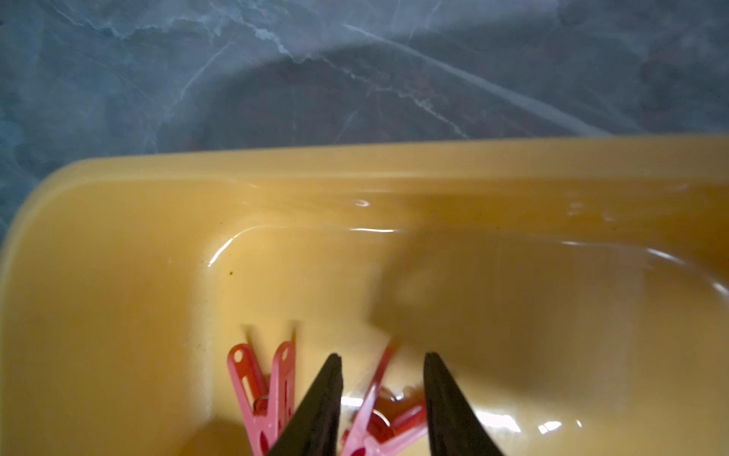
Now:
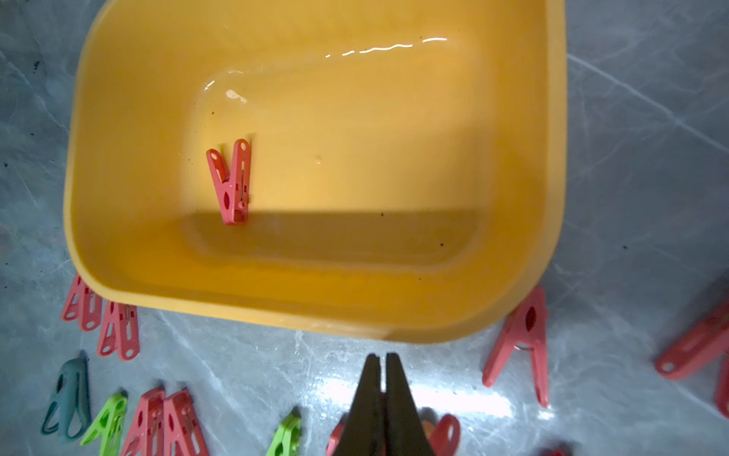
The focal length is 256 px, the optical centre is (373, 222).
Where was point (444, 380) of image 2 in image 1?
out of view
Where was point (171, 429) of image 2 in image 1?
out of view
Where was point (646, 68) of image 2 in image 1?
out of view
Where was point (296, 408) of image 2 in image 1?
out of view
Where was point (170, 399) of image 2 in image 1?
out of view
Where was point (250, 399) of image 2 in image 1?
out of view
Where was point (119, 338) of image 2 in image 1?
out of view
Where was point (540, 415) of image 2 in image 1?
out of view
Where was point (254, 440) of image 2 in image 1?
out of view
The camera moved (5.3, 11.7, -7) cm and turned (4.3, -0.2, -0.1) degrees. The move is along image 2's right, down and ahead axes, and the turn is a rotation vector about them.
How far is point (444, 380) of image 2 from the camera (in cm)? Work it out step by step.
Match in image 1: out of view, so can't triangulate
Depth by eye: about 14.8 cm
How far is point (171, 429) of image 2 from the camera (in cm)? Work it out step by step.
Match in image 1: out of view, so can't triangulate
Depth by eye: about 18.3 cm
